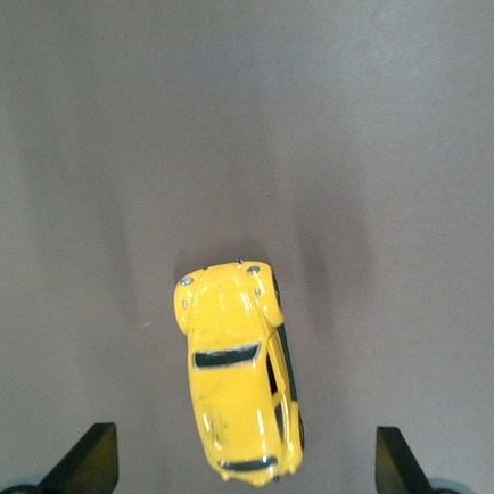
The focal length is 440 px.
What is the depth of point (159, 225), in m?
0.213
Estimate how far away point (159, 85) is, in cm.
20.5
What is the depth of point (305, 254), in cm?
20.8
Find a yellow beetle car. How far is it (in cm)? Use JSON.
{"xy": [227, 304], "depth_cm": 18.6}
